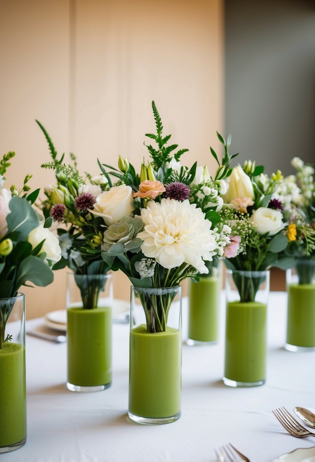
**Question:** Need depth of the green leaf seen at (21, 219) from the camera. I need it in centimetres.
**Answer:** 91.6cm

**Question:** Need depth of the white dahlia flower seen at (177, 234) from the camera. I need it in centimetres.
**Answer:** 98.9cm

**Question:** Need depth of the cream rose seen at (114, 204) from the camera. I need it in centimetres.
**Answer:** 102.2cm

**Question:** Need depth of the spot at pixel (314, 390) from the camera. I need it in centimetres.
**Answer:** 120.6cm

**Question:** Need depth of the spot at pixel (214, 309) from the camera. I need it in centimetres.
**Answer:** 148.0cm

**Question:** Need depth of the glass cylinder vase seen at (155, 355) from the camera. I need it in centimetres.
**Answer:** 105.3cm

